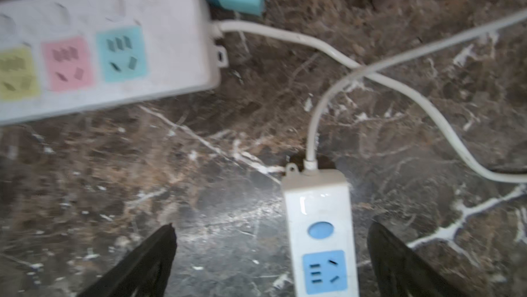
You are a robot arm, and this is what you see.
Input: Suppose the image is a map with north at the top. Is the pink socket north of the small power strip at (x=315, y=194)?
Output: Yes
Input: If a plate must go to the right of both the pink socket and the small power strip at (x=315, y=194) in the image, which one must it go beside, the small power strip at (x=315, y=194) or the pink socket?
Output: The small power strip
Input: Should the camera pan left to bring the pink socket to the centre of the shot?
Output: Yes
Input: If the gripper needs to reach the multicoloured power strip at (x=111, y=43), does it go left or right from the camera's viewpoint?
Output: Left
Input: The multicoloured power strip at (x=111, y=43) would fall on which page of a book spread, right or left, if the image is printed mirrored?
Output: Right
